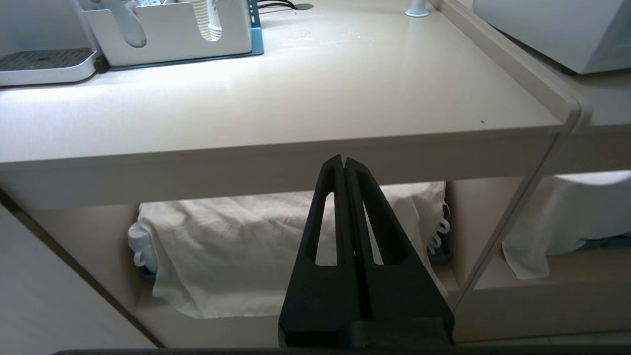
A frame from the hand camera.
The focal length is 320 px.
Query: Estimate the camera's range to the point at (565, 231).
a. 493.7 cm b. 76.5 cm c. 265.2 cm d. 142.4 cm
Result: b
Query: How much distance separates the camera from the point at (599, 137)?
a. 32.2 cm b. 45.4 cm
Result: b
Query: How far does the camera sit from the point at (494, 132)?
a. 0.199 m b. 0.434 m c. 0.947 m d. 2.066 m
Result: b
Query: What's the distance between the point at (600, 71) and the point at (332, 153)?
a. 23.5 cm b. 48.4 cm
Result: b
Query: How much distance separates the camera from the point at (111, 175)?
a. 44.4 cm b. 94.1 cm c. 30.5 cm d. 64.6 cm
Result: a
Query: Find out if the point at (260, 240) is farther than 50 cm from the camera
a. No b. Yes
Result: b
